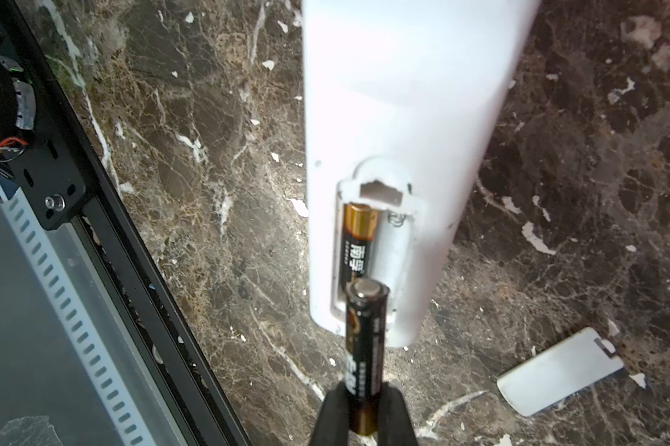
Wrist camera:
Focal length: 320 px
**Split the photo with one vertical cut so the battery at column 367, row 294 and the marble land in different parts: is the marble in the left or right part?**
right

**Were the marble swapped with the battery at column 367, row 294, would the marble move toward the left side of the frame?**
yes

**To make 'the battery at column 367, row 294 is ___ the camera than the marble' true, which would you put in the blank, farther from or closer to?**
closer to

**Sweeping upward from the bottom border of the picture, would the marble be reached before the battery at column 367, row 294?**
no

